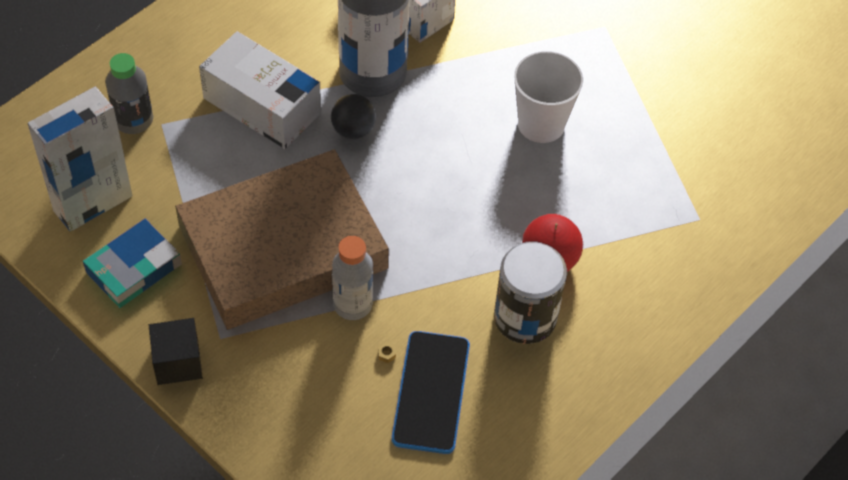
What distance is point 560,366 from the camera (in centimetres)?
174.9

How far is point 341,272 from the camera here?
1701 mm

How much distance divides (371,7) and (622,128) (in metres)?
0.366

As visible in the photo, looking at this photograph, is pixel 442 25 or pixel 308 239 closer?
pixel 308 239

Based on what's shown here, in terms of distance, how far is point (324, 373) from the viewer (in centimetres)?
173.4

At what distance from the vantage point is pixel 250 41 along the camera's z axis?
1918 mm

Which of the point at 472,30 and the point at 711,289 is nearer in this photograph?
the point at 711,289

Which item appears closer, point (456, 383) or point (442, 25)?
point (456, 383)

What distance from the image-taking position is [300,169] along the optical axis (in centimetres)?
183.4

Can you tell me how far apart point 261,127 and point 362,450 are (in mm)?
454

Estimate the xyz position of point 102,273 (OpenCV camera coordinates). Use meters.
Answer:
(-0.373, 0.039, 1.766)

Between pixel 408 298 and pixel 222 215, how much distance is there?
0.787 ft

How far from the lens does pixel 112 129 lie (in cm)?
174.1

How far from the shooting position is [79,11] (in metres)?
3.072

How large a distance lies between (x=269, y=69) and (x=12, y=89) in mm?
1226

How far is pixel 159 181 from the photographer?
1.873 m

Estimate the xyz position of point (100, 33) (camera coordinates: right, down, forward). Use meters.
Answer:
(-0.646, -0.412, 3.042)

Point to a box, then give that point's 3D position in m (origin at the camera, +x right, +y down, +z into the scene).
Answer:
[277,236], at (-0.171, -0.004, 1.780)
